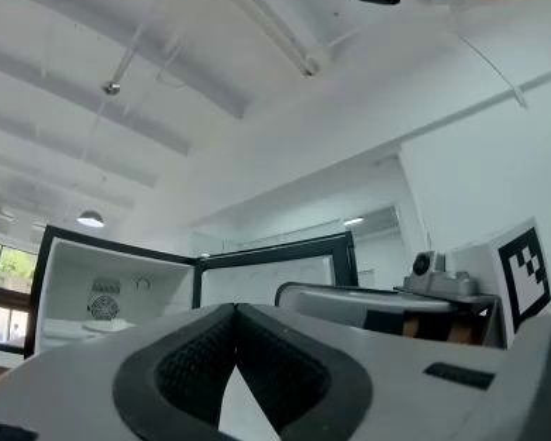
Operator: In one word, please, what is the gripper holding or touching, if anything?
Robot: Nothing
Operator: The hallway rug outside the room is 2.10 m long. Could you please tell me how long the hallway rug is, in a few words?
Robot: 2.10 m
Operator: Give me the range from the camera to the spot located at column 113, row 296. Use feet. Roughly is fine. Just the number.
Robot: 2
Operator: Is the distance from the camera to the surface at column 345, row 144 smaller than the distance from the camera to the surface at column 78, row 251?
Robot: Nope.
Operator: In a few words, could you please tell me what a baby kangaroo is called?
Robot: A joey
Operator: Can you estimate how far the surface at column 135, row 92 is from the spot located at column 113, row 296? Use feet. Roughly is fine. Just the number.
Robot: 13
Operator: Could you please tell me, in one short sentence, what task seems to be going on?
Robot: The gripper seems to be working near an open, white-lined appliance, though the exact task isn't clear.
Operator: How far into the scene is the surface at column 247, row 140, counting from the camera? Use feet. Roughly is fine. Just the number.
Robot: 13
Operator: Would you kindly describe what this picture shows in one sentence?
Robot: A gripper with dark textured fingers faces an open box-like unit with a white interior and dark edges, in a bright room with a white beamed ceiling.
